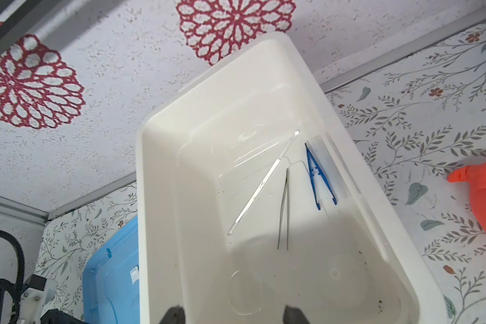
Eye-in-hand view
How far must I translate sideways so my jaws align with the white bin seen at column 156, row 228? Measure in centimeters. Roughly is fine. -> It comes to 9 cm to the left.
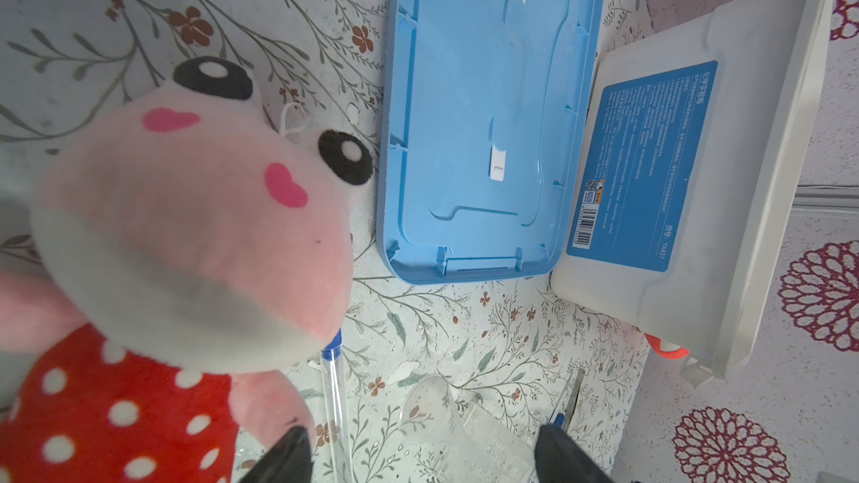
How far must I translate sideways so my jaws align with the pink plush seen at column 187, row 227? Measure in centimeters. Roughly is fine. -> It comes to 7 cm to the left.
